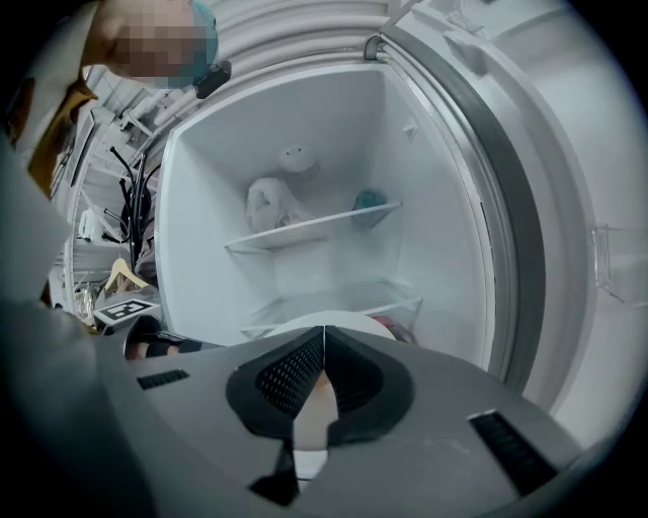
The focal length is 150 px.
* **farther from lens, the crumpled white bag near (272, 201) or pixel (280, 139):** The crumpled white bag near (272, 201)
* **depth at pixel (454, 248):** 177 mm
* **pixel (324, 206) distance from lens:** 577 mm
